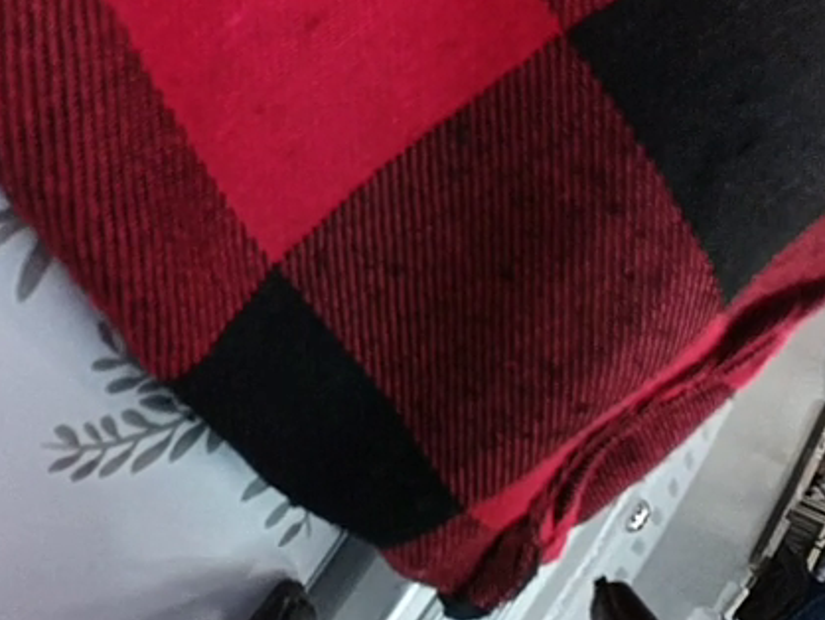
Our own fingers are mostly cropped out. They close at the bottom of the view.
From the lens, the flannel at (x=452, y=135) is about 6.8 centimeters away.
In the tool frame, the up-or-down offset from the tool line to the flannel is 7.0 centimeters up.
